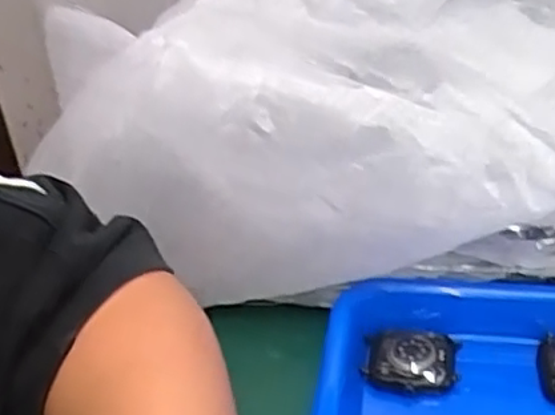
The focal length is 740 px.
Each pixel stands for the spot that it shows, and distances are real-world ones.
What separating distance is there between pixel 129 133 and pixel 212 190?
0.047 m

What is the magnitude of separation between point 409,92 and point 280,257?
0.106 metres

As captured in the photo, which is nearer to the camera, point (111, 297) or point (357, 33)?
point (111, 297)

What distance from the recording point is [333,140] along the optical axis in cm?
35.6

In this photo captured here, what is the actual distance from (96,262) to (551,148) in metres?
0.205

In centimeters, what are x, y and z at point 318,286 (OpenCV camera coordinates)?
(2.2, 4.1, 38.5)

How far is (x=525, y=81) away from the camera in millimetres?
355

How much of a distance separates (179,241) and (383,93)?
0.129 m

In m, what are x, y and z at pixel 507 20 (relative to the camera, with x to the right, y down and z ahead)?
(0.121, -0.099, 0.381)

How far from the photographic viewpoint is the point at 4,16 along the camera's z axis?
5.264 ft

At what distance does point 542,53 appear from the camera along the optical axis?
362 mm

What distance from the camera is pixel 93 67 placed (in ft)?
1.255

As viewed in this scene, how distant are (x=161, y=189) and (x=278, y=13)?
106mm

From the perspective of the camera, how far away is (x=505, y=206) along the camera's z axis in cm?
33.6

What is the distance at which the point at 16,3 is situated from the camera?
5.246 ft

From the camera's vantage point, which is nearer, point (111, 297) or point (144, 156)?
point (111, 297)

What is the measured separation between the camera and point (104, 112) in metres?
0.377

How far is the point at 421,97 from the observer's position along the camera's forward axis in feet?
1.146

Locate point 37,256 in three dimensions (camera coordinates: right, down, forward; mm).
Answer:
(-89, 19, 300)

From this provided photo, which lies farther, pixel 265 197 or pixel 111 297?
pixel 265 197

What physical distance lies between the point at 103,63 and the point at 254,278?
12.9cm
